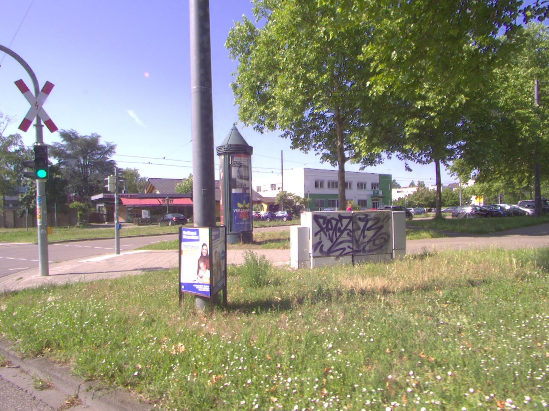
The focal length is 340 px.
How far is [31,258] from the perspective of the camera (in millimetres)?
11964

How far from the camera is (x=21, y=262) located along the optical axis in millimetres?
11022

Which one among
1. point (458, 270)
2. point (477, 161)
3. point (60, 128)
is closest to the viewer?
point (458, 270)

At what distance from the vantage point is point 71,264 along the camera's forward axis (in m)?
10.5

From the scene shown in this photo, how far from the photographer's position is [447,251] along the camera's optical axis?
10.2 meters

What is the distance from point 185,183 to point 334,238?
4751 cm

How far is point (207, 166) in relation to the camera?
4605mm

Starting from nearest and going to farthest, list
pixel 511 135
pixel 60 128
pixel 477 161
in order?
pixel 60 128 < pixel 477 161 < pixel 511 135

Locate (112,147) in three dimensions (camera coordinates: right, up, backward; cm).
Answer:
(-3411, 1170, -7187)

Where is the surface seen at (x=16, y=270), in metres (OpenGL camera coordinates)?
(-7.21, -1.76, -9.50)

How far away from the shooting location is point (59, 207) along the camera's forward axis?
4041cm

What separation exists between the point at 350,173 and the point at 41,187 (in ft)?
185

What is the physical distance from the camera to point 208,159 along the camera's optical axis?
182 inches

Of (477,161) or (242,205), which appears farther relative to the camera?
(477,161)

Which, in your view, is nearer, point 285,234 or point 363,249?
point 363,249

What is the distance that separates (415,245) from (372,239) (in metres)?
5.87

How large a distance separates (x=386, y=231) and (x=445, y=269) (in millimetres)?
1974

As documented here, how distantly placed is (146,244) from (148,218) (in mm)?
29138

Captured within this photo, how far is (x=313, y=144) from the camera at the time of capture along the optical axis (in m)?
23.9

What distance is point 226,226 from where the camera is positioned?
4988mm

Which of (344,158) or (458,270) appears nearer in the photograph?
(458,270)

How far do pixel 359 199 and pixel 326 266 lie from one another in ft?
230

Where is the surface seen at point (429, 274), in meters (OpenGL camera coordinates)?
(3.21, -1.37, -6.90)
